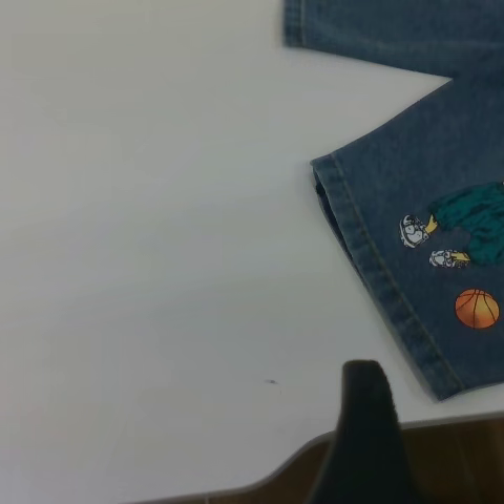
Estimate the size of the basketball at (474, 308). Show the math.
Actual size ≈ 2.6 cm
Edges: (456, 308), (499, 308)
Apparent size = 499 - 456 = 43 px
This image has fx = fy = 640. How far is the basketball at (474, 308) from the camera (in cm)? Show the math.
Distance from the camera = focal length × actual size / apparent size = 640 × 2.6 / 43 = 38.7 cm
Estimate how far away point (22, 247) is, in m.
0.429
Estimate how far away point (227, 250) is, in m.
0.428
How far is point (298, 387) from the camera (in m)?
0.375
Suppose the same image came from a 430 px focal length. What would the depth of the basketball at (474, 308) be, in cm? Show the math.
Distance from the camera = focal length × actual size / apparent size = 430 × 2.6 / 43 = 26.0 cm
